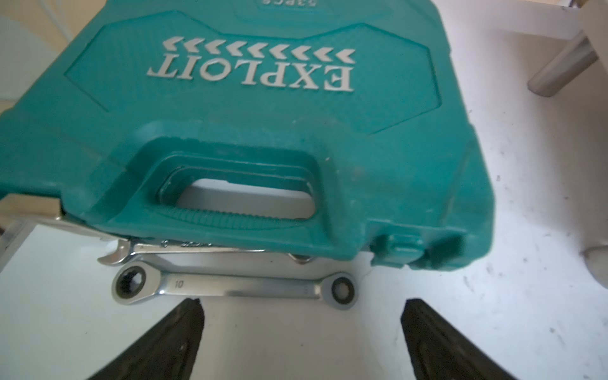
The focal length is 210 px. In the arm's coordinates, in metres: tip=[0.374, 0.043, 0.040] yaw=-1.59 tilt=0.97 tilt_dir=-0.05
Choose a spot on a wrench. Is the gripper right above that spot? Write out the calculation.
Wrench: pixel (140, 281)
Spot straight below the gripper: (300, 310)
Gap right in the image ≈ -0.093 m
Gap up in the image ≈ 0.013 m
Image right, in the arm's axes = (cos(yaw), sin(yaw)) = (cos(-1.59), sin(-1.59)) = (-0.019, -1.000)
Image up, in the arm's axes = (-sin(yaw), cos(yaw)) = (1.000, -0.019)
Move = gap right * image right + gap up * image up = -0.093 * (-0.019, -1.000) + 0.013 * (1.000, -0.019) = (0.015, 0.093) m
New position = tip + move = (0.374, 0.043) + (0.015, 0.093) = (0.389, 0.136) m
Length of the move = sqrt(0.015^2 + 0.093^2) = 0.094 m
Lined up (within 0.02 m)? 0.094 >= 0.02, so no
